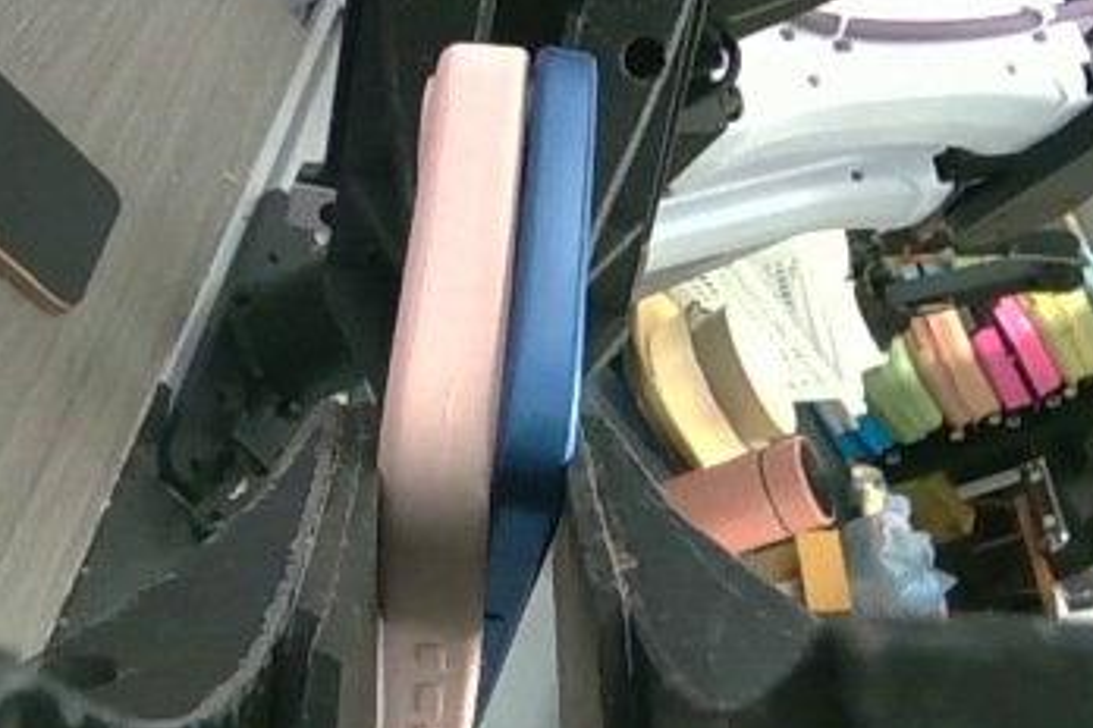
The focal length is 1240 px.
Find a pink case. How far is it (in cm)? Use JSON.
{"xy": [444, 384], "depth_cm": 12.7}
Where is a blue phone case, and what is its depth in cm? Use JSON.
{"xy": [548, 274], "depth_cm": 13.4}
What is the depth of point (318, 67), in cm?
76.9
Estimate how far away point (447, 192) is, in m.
0.141
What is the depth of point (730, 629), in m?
0.079
